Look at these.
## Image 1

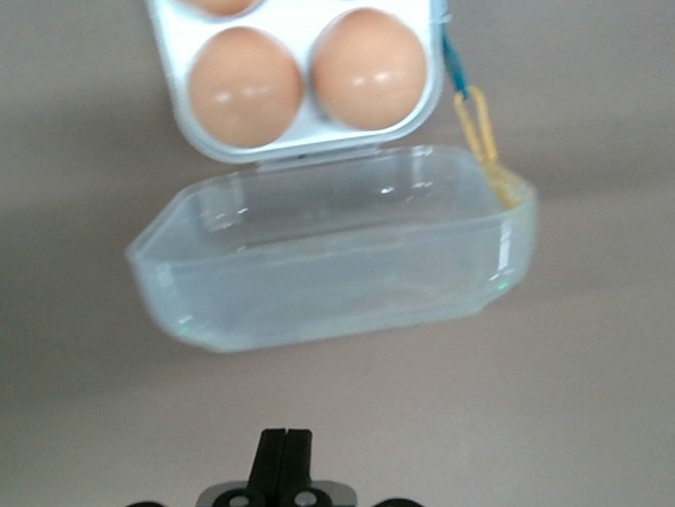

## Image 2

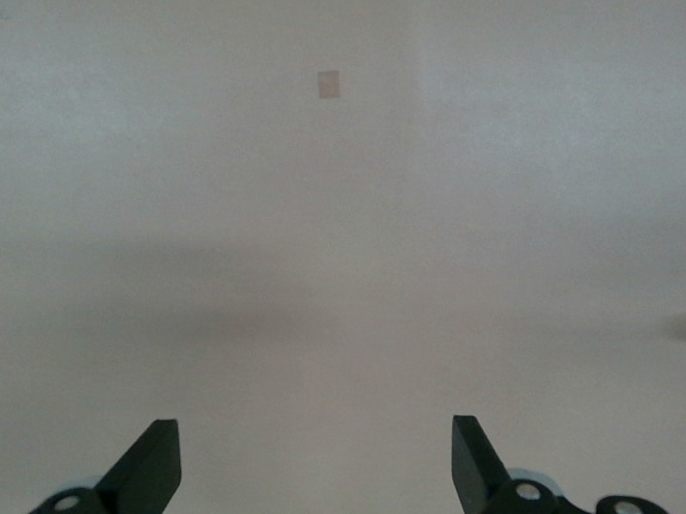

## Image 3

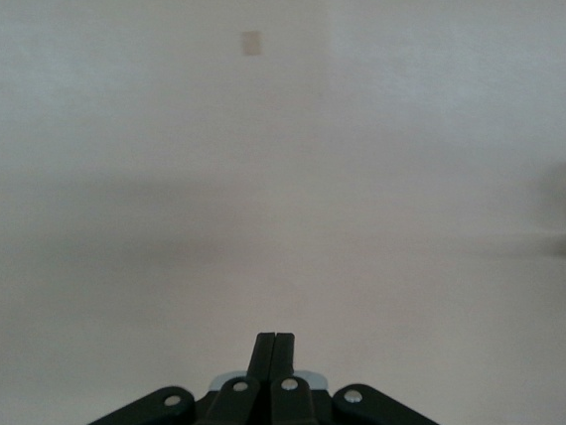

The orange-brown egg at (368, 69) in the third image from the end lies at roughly 177 mm from the camera.
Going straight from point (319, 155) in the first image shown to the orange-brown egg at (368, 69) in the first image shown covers 61 mm.
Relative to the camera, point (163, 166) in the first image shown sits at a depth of 241 mm.
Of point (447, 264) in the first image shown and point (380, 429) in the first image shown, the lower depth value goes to point (447, 264) in the first image shown.
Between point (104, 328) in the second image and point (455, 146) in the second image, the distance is 486 mm.
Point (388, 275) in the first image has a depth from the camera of 154 mm.
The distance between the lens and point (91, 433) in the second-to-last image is 611 mm.
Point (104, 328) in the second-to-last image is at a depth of 585 mm.
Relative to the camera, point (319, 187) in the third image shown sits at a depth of 546 mm.
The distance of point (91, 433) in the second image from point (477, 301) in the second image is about 530 mm.
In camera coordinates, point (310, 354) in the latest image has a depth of 608 mm.
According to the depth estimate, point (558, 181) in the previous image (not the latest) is 535 mm from the camera.
